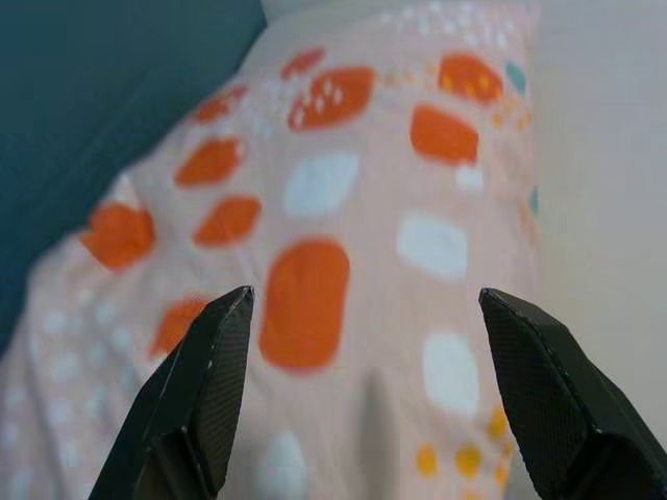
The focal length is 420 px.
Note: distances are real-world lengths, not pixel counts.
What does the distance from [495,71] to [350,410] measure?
1.008ft

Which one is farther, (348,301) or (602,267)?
(602,267)

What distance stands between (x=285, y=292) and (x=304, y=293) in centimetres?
1.1

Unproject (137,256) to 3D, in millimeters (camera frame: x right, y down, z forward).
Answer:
(-133, 7, 287)

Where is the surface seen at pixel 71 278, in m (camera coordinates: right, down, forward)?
(-0.172, 0.021, 0.278)

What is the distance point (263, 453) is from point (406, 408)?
0.07 meters

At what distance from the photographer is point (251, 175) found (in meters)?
0.30

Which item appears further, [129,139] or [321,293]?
[129,139]

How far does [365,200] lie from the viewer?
0.26 meters

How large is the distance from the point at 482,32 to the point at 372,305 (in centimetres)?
31.4

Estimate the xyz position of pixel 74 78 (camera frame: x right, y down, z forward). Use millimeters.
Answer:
(-248, -160, 404)

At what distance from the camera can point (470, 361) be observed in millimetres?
219

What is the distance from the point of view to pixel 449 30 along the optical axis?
0.40m

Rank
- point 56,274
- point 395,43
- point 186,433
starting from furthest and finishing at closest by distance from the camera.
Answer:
point 395,43
point 56,274
point 186,433

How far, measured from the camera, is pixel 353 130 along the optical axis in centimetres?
30.3

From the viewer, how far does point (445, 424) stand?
20.1 cm

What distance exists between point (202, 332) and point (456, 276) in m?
0.18

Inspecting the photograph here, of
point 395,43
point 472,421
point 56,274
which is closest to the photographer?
point 472,421

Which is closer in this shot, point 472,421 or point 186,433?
point 186,433

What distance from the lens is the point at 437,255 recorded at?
0.802ft

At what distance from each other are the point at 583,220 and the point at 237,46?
2.049 ft

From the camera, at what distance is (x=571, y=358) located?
0.08 meters

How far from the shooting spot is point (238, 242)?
0.26 metres
